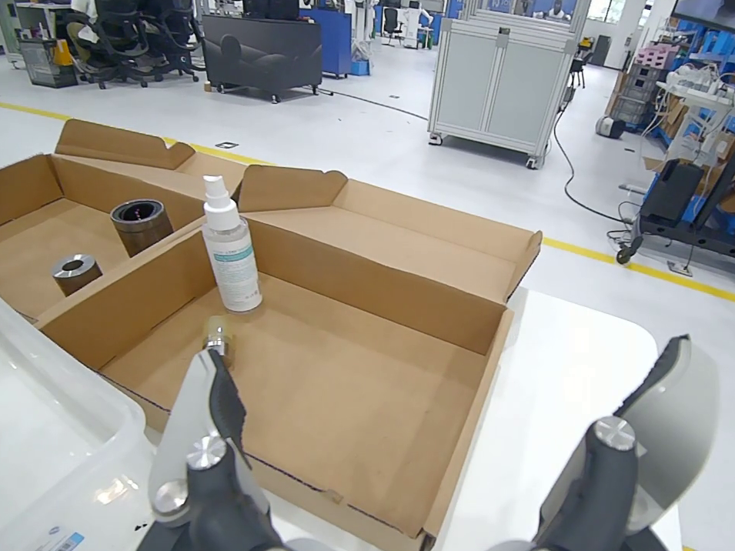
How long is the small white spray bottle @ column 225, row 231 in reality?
135 millimetres
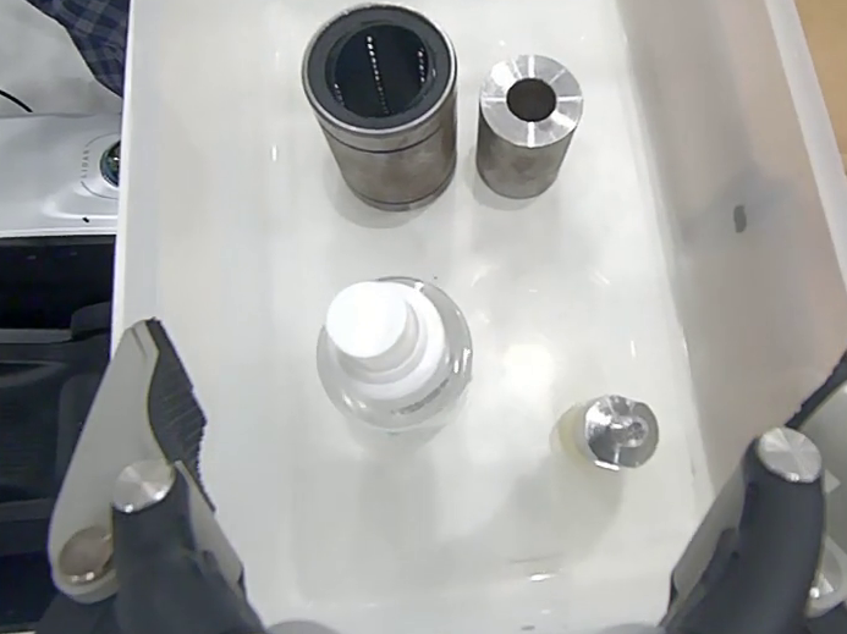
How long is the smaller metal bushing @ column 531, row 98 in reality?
57 millimetres
